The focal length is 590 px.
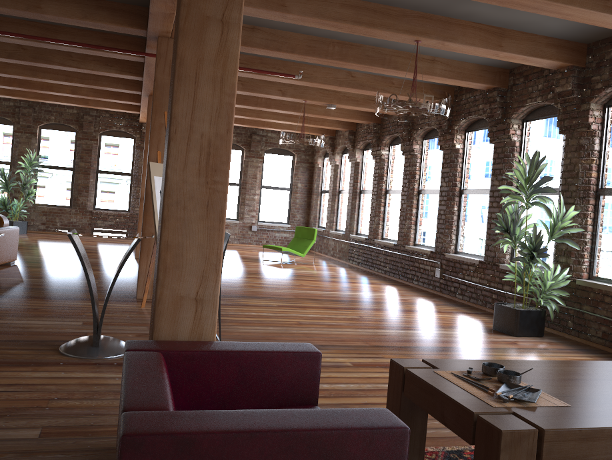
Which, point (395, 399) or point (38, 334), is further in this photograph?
point (38, 334)

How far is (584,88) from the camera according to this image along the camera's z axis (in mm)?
6758

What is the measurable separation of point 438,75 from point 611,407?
616 cm

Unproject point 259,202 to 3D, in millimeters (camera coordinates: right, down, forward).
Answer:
(-1335, -779, 16757)

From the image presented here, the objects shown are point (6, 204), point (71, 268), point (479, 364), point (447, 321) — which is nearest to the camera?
point (479, 364)

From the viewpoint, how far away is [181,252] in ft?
8.90

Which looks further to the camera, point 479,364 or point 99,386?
point 99,386

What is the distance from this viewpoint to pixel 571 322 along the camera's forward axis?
6.81 meters

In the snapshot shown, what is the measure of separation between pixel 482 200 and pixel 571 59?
2.74 meters

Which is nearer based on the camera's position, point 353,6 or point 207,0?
point 207,0

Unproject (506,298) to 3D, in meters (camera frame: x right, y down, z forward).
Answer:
(2.70, 0.92, 7.99)

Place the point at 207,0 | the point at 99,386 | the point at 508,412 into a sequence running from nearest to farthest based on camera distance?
the point at 508,412 < the point at 207,0 < the point at 99,386

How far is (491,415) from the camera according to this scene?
216 cm

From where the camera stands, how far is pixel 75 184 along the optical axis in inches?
604

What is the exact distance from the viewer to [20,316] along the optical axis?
555 centimetres

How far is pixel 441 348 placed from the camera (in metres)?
5.73

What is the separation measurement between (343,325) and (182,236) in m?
3.98

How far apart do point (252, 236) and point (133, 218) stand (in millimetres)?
3272

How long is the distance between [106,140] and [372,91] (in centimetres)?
904

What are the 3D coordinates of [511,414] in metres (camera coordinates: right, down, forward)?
(0.76, 0.68, 2.22)

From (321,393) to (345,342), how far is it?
163 cm

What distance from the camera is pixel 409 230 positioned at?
11.0 metres

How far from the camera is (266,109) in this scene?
11837mm
